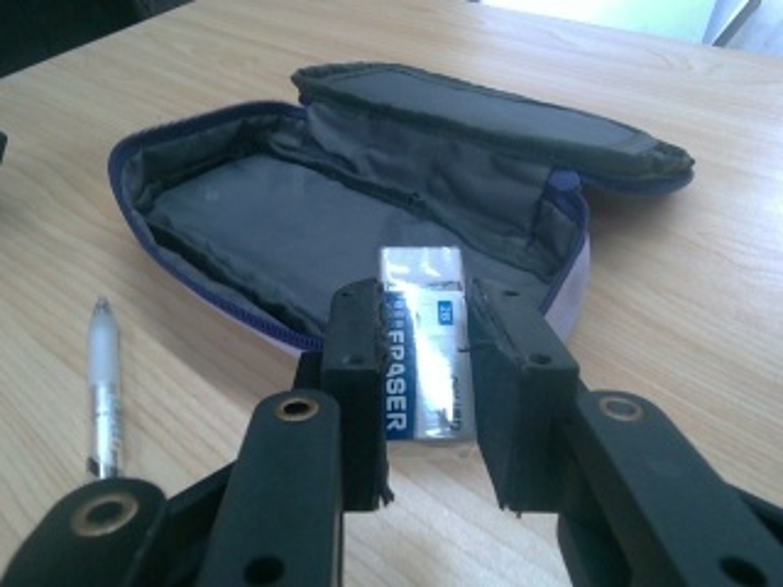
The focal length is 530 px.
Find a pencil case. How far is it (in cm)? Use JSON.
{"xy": [267, 189], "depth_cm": 28.6}
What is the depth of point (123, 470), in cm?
19.0
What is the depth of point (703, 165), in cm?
28.9
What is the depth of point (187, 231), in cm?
25.6
